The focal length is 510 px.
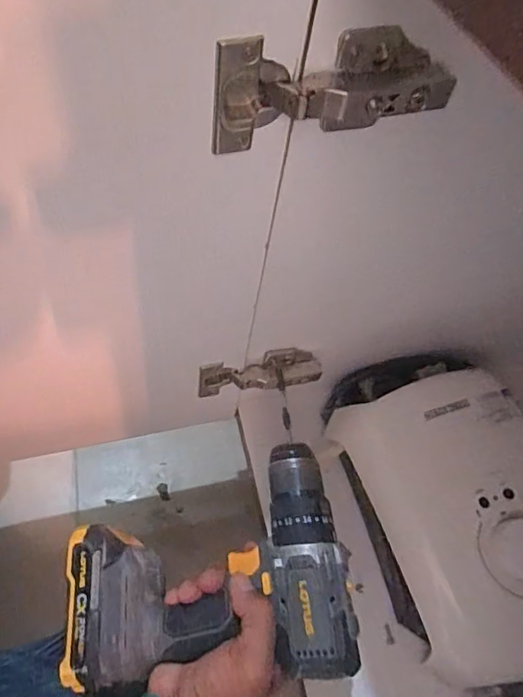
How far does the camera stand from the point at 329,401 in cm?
58.8

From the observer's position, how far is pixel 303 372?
522mm

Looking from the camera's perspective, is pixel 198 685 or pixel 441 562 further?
pixel 441 562

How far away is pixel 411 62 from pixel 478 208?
8.72 inches

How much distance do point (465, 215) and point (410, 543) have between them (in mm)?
287

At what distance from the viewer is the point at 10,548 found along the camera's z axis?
0.66m

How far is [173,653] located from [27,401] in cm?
23.8

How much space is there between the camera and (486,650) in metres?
0.46

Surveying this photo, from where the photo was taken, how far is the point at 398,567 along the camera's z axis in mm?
490

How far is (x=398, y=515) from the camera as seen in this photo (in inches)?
19.54

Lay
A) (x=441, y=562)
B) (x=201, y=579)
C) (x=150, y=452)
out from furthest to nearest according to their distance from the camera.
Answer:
(x=150, y=452) → (x=441, y=562) → (x=201, y=579)

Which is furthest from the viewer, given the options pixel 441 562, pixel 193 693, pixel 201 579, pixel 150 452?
pixel 150 452

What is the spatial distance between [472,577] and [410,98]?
378 mm

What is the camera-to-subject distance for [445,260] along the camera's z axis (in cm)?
49.6

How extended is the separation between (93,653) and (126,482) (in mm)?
340

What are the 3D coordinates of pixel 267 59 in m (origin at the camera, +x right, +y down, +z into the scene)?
(0.002, -0.140, 0.242)

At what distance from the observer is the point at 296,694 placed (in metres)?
0.63

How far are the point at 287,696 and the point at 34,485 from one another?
0.40 meters

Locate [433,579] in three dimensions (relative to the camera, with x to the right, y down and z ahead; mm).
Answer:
(139, 191, 473)

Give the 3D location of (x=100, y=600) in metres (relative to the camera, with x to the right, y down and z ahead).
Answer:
(-0.129, 0.199, 0.407)

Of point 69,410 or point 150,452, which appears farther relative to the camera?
point 150,452

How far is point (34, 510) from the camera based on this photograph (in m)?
0.68
